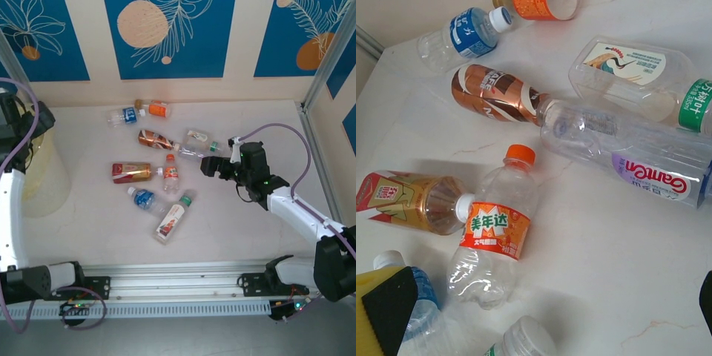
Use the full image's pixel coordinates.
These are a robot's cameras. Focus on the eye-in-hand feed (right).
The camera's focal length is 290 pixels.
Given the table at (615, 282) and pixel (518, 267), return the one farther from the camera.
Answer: Pixel (518, 267) is the more distant one.
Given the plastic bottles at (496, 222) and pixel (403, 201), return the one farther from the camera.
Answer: Pixel (403, 201) is the more distant one.
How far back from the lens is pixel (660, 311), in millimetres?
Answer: 209 mm from the camera.
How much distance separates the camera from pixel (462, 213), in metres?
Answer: About 0.295 m from the camera.
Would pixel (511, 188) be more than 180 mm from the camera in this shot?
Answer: Yes.
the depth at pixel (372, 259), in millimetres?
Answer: That's 415 mm.
